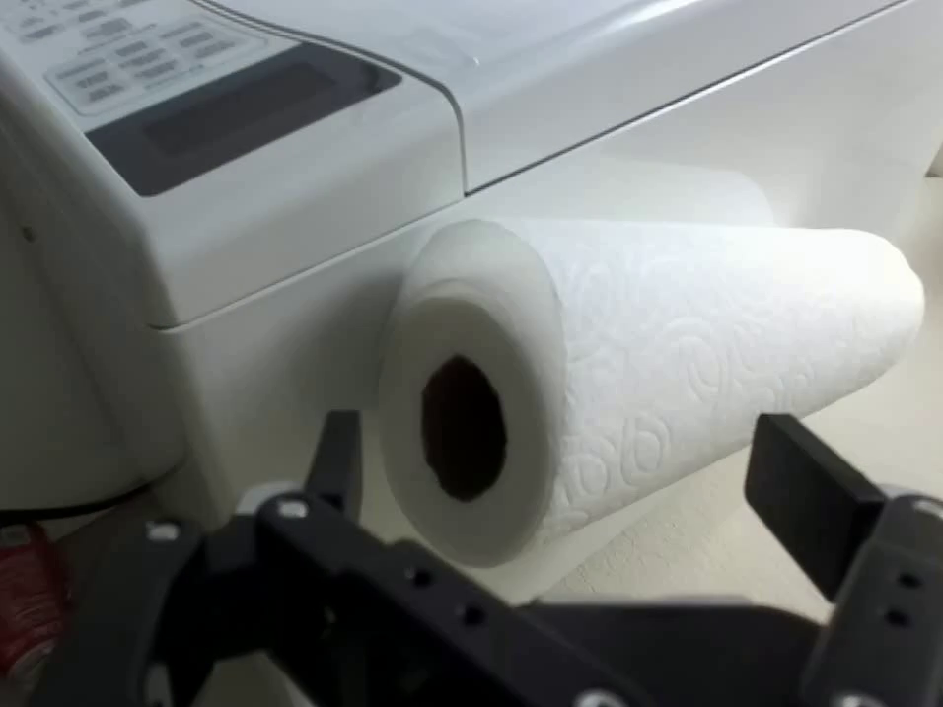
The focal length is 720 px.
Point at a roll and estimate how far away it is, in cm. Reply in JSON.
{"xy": [601, 341], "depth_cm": 20.0}
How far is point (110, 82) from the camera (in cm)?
23.5
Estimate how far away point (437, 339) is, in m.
0.219
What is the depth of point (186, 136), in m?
0.206
